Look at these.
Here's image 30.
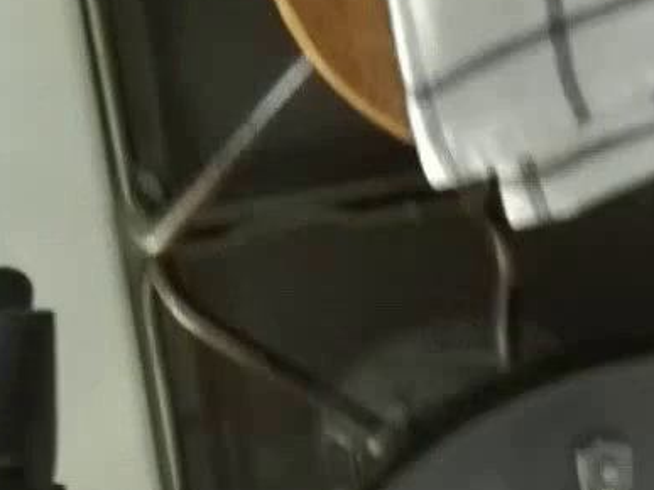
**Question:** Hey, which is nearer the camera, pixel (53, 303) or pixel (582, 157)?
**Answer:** That would be pixel (582, 157).

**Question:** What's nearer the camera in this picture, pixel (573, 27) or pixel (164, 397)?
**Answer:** Should be pixel (573, 27).

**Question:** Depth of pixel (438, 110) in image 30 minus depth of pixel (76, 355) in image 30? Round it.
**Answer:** -8cm, approximately.

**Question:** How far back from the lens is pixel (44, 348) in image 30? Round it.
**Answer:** It's 14cm away.

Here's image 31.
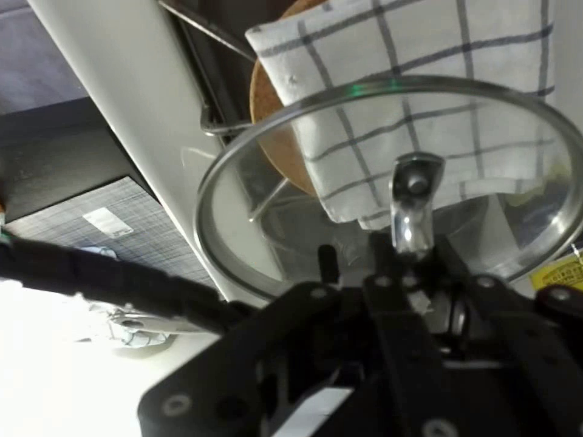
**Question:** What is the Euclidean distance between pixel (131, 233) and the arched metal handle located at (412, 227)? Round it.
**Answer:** Around 66cm, point to point.

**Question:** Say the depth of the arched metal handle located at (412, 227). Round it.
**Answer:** The camera is 15cm from the arched metal handle located at (412, 227).

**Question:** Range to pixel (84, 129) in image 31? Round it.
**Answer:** The depth is 59cm.

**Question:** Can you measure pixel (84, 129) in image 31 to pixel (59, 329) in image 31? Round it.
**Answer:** Roughly 50cm.

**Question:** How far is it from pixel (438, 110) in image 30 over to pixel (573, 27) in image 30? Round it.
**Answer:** Best guess: 4cm.

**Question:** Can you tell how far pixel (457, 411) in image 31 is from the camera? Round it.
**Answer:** Pixel (457, 411) in image 31 sits about 7cm away.

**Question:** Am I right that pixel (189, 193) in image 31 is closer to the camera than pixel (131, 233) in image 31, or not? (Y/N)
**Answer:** Y

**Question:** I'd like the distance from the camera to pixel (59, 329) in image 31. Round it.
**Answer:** The camera is 92cm from pixel (59, 329) in image 31.

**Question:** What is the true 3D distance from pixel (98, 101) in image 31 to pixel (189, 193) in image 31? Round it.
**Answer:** I'd say 11cm.

